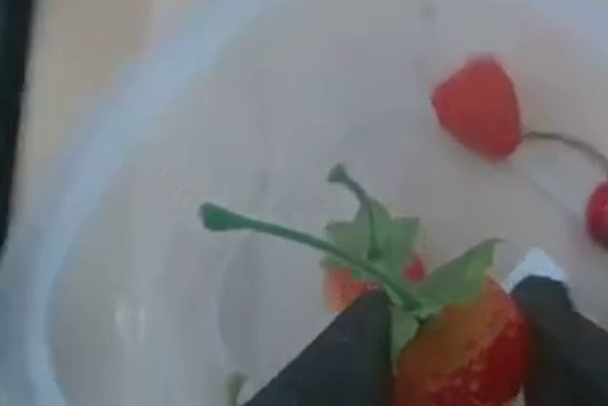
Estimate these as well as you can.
### Does the small strawberry at x=474, y=98 measure less than 1 cm from side to side?
(a) No
(b) Yes
a

